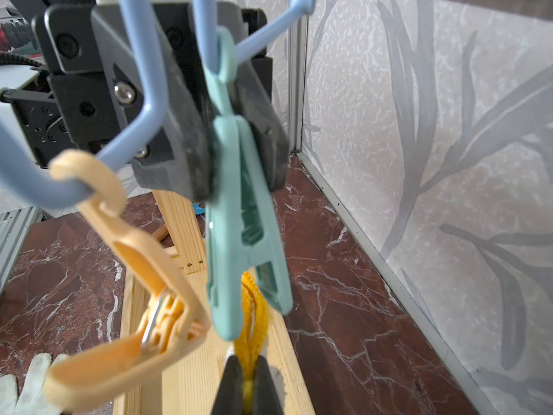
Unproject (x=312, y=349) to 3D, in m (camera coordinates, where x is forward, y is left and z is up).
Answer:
(0.392, -0.051, -0.198)

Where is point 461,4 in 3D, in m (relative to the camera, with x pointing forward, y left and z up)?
(0.301, -0.186, 0.193)

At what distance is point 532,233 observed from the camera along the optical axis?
0.954ft

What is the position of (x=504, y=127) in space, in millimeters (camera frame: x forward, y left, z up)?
(291, -223, 73)

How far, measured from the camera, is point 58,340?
0.391m

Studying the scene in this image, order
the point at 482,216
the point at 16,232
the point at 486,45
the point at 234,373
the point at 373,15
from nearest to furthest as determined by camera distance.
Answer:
1. the point at 234,373
2. the point at 486,45
3. the point at 482,216
4. the point at 373,15
5. the point at 16,232

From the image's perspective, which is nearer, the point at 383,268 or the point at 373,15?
the point at 373,15

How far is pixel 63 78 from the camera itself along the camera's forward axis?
0.341ft

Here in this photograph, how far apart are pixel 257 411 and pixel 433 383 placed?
15.89 inches

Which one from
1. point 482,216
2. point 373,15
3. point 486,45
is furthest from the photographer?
point 373,15

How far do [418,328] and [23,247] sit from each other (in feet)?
2.649

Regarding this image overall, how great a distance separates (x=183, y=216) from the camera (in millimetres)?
390

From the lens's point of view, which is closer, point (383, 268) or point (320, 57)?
point (383, 268)

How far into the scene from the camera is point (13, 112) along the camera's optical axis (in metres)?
0.161

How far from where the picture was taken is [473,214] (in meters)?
0.343

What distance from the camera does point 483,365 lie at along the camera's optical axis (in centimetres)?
37.1

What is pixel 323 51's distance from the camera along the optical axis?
0.552 meters

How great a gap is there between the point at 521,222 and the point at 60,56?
1.292ft

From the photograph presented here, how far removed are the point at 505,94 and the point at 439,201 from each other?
0.446 ft

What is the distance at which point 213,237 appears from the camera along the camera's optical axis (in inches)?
3.13

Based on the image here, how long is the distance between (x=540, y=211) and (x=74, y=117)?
15.08 inches

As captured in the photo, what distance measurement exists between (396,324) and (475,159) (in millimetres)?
240

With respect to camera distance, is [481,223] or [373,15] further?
[373,15]
